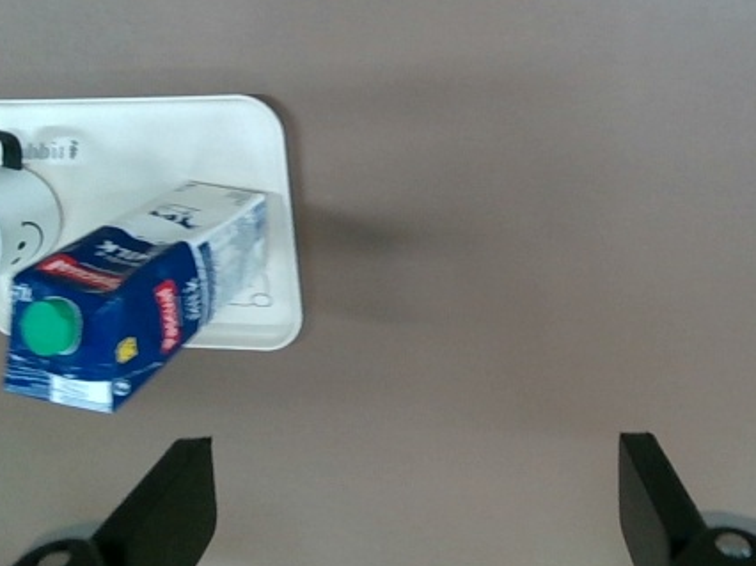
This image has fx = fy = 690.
<question>Which way is the milk at (130,302) from the gripper, left or right?</question>
<answer>Left</answer>
<question>Going 50 cm along the direction the fingers point: short of the milk at (130,302) still? (yes/no)</question>
<answer>No</answer>
